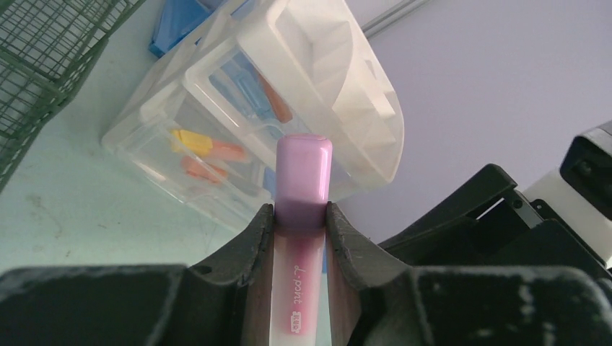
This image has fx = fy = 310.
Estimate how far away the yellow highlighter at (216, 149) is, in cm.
31.4
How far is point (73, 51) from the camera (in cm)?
33.6
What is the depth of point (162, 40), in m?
0.449
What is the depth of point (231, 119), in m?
0.296
